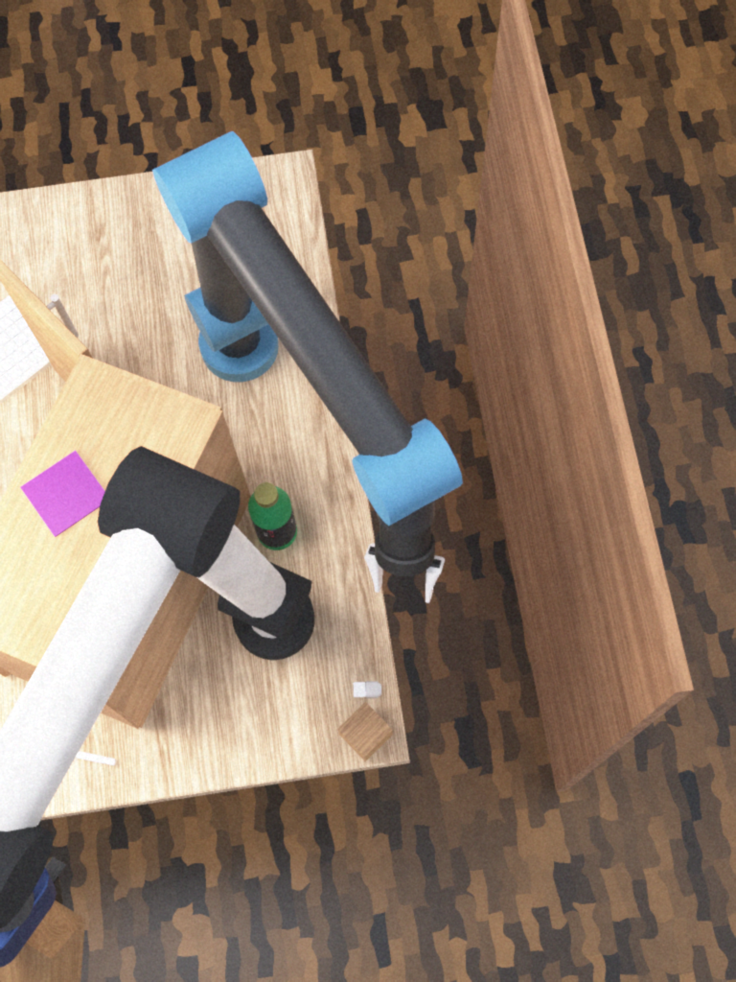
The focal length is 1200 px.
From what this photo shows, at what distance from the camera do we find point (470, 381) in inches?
99.45

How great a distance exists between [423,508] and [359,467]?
8.9 centimetres

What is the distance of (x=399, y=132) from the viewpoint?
274.4 cm

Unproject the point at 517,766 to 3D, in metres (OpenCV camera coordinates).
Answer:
(0.280, 0.519, 2.251)

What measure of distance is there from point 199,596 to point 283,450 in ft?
0.812

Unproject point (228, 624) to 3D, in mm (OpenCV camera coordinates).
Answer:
(-190, 182, 1632)

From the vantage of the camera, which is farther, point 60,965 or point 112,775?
point 112,775

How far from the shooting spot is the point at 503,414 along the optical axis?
220.0 cm

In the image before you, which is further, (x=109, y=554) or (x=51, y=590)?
(x=51, y=590)

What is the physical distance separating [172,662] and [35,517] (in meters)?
0.339

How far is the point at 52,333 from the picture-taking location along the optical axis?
58.41 inches

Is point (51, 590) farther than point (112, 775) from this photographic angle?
No

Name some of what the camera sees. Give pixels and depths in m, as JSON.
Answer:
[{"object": "cube", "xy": [365, 731], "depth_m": 1.529}, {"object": "plug", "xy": [367, 689], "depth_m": 1.581}]

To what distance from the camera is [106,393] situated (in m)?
1.420

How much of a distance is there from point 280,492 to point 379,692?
0.295m

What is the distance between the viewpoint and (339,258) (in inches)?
103.72

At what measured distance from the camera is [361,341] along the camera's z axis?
2563 mm

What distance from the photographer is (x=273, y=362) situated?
69.28 inches
